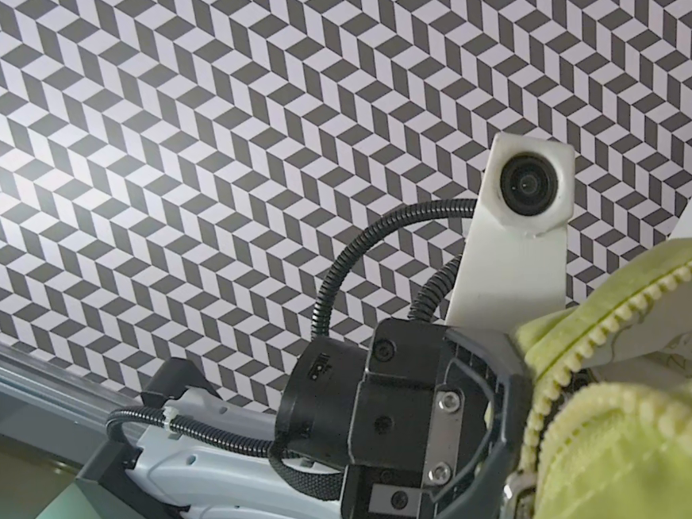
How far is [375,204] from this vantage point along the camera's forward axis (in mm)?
631

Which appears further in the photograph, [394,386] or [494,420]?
[394,386]

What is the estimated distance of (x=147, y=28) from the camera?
623mm

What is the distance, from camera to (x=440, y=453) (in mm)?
160

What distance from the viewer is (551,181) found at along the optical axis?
0.19 metres

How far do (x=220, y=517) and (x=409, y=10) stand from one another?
1.565ft

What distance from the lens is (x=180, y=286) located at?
69.4cm

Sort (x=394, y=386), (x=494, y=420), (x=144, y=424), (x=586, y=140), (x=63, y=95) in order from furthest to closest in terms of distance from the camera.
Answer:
(x=63, y=95), (x=586, y=140), (x=144, y=424), (x=394, y=386), (x=494, y=420)

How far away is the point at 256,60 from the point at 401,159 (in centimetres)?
17.5

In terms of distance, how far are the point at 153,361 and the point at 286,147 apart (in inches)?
11.64

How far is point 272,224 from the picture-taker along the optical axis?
0.66 meters

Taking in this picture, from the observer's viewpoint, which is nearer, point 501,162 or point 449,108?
point 501,162

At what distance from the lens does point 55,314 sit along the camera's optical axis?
73.3 centimetres

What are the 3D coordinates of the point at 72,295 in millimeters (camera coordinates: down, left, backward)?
(41, 293, -722)

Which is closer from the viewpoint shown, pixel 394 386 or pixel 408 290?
pixel 394 386

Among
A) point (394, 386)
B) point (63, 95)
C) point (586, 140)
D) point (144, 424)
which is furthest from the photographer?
point (63, 95)

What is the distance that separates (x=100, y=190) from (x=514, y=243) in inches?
22.77

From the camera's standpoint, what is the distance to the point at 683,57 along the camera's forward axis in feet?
1.73

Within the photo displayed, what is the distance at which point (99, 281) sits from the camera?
2.328 ft

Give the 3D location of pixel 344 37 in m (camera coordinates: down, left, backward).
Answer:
(-0.220, -0.006, -0.593)

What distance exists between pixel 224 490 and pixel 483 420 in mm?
305

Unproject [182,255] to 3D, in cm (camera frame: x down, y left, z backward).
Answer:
(-0.2, 17.2, -68.3)

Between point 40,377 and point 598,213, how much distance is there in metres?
0.68
